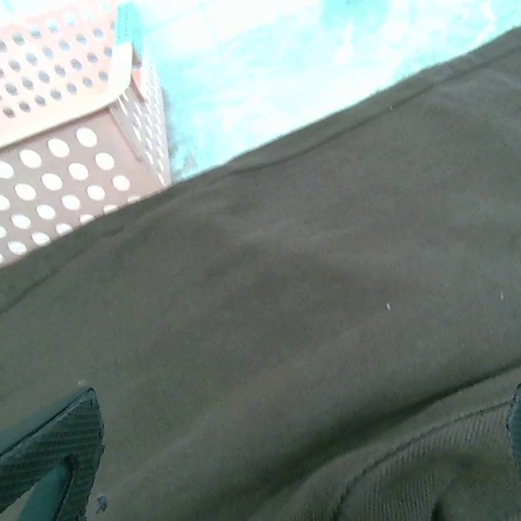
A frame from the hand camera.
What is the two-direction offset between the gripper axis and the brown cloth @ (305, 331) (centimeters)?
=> 0.1 centimetres right; 3.9 centimetres down.
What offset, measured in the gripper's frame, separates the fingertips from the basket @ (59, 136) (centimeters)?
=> 12.8 centimetres left; 3.3 centimetres up; 15.6 centimetres forward.
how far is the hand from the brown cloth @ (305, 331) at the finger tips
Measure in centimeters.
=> 9.4 centimetres.
